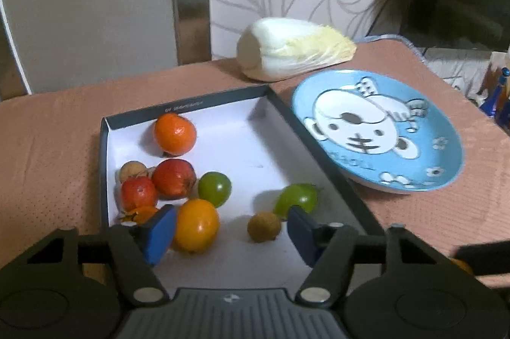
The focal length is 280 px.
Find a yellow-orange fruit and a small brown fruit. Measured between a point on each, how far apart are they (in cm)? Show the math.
Yellow-orange fruit: at (195, 224), depth ~ 18.2 cm
Small brown fruit: at (263, 226), depth ~ 19.1 cm
Gap in the image plane ~ 4.7 cm
Depth gap = 19.1 - 18.2 = 0.9 cm
Distance = sqrt(gap in the image plane**2 + depth gap**2) = sqrt(4.7**2 + 0.9**2) = 4.8 cm
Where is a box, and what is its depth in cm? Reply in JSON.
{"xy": [252, 142], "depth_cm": 28.4}
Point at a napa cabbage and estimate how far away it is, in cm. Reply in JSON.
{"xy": [291, 53], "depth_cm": 34.0}
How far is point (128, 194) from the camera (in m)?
0.200
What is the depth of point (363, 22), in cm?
58.9
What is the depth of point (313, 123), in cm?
30.0
